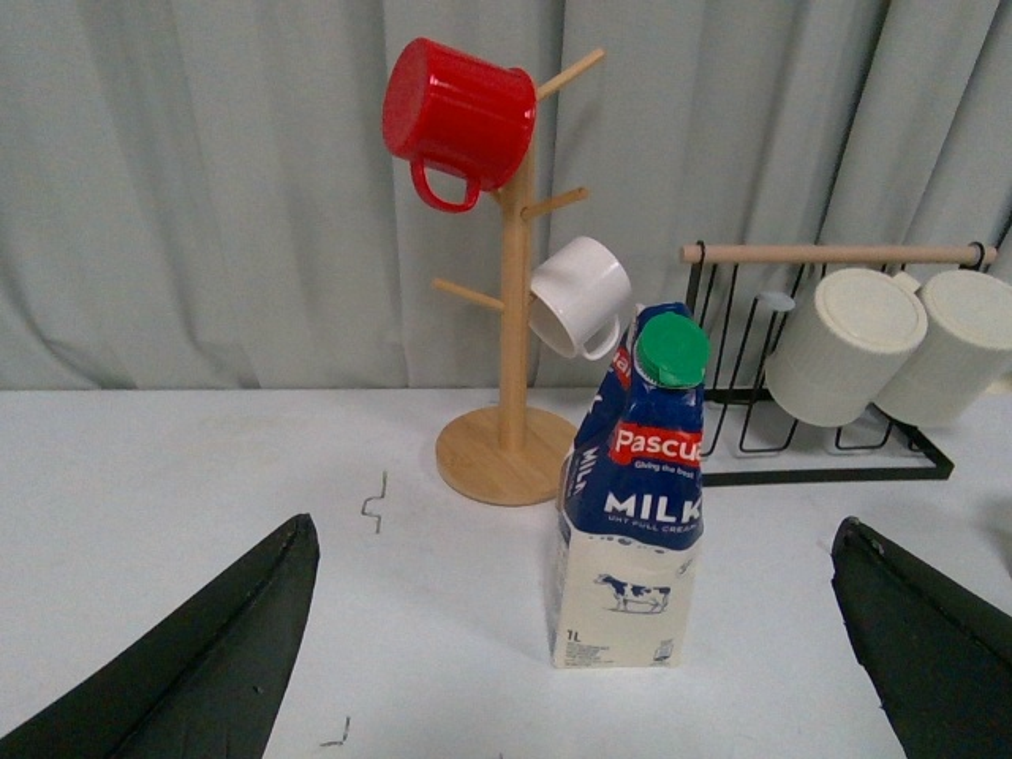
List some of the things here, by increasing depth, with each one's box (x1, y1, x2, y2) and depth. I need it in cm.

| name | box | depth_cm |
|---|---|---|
| blue and white milk carton | [550, 304, 708, 667] | 28.6 |
| red mug | [383, 38, 536, 212] | 34.2 |
| white cup | [874, 270, 1012, 427] | 41.4 |
| white cup | [765, 269, 928, 427] | 42.0 |
| white cup | [530, 237, 631, 361] | 45.3 |
| gray curtain | [0, 0, 1012, 389] | 48.9 |
| wooden mug tree | [433, 49, 604, 506] | 51.2 |
| black dish rack | [682, 240, 996, 487] | 55.0 |

